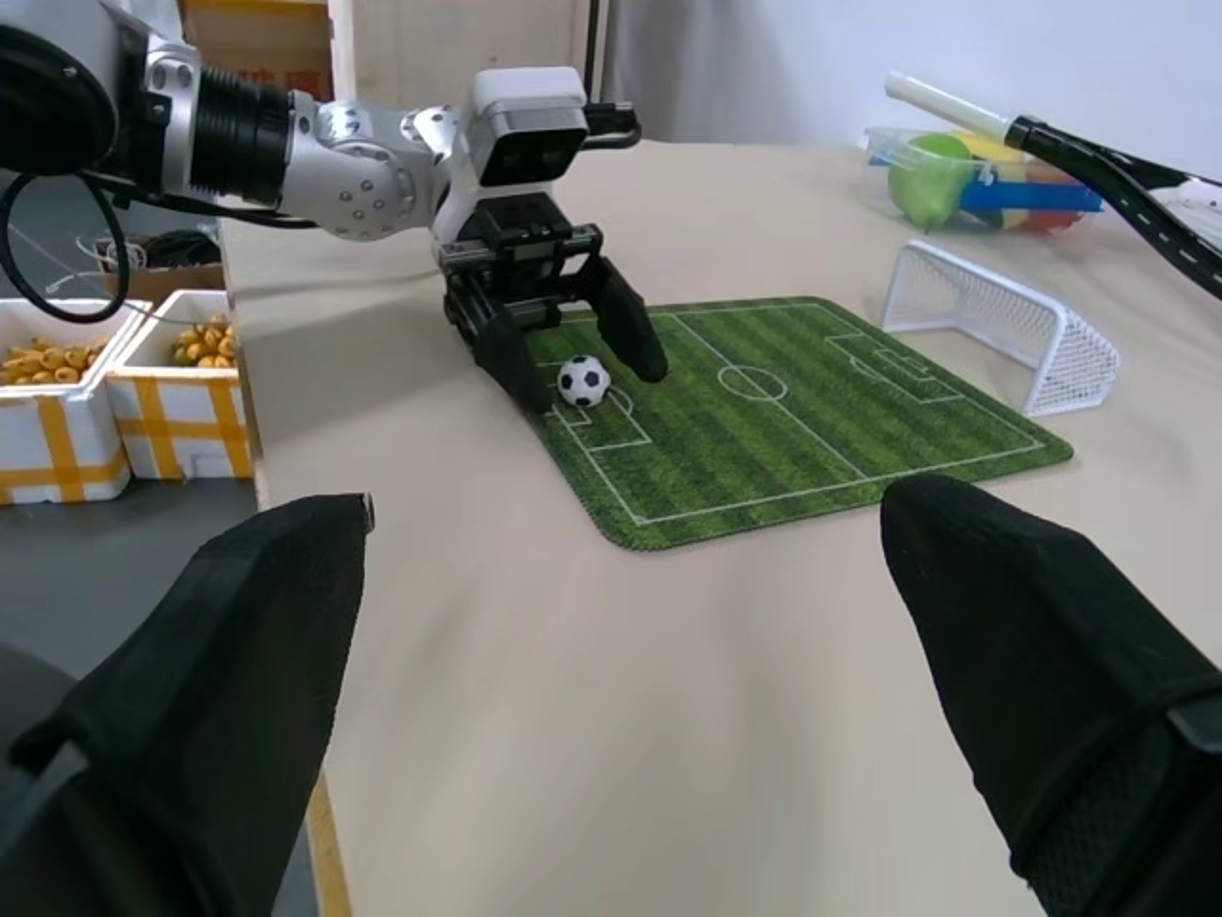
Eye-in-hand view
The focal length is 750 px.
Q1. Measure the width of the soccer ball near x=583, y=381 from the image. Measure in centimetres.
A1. Around 2.2 centimetres

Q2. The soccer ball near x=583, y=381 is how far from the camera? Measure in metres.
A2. Around 0.326 metres

